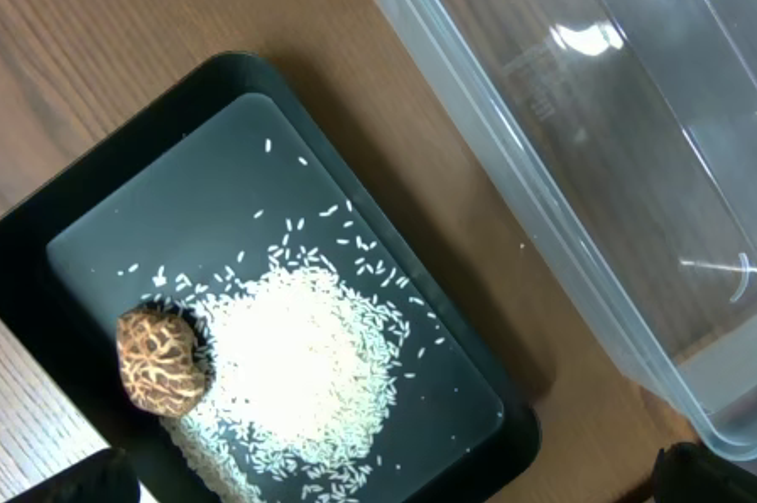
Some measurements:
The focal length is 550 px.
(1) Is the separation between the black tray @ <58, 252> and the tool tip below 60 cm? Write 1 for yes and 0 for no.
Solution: 1
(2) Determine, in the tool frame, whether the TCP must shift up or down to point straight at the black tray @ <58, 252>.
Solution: down
